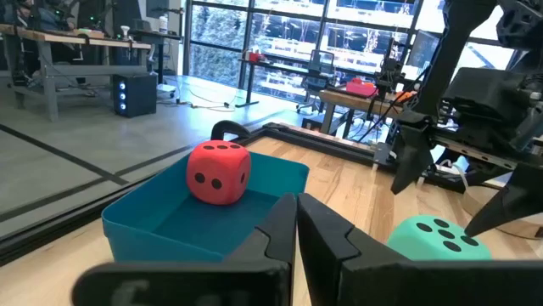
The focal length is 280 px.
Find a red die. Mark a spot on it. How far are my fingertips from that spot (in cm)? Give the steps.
Where the fingertips would meet: pixel (298, 203), depth ≈ 11.0 cm
Red die: pixel (219, 158), depth ≈ 39.7 cm
Ahead = object depth - fingertip depth = 39.7 - 11.0 = 28.7 cm
Right of the fingertips ≈ -8.8 cm
Down from the fingertips ≈ -1.5 cm
Total distance = sqrt(ahead^2 + right^2 + down^2) = sqrt(28.7^2 + (-8.8)^2 + (-1.5)^2) = 30.1 cm
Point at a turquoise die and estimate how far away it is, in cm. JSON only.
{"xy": [427, 238], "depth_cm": 29.2}
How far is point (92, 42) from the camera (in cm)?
281.6
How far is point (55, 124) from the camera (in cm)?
277.5
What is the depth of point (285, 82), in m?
4.591
